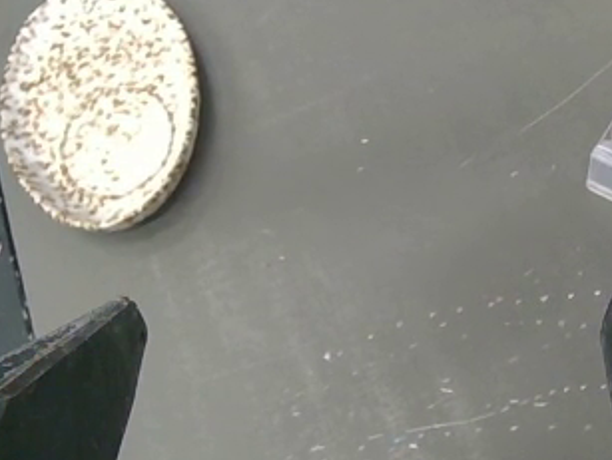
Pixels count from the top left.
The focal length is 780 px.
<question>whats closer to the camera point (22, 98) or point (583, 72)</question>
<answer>From the camera's viewpoint, the closer of point (22, 98) and point (583, 72) is point (583, 72).</answer>
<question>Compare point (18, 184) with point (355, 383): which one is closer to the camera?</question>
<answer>Measured from the camera, the closer of point (18, 184) and point (355, 383) is point (355, 383).</answer>
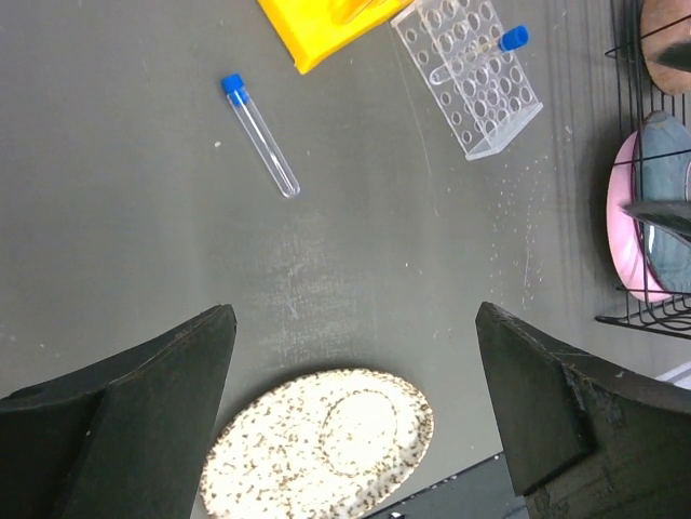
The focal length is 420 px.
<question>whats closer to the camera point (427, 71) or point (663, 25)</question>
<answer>From the camera's viewpoint, the closer of point (427, 71) and point (663, 25) is point (427, 71).</answer>
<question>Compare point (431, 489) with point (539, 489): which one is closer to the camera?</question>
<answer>Measured from the camera, the closer of point (431, 489) and point (539, 489) is point (539, 489).</answer>
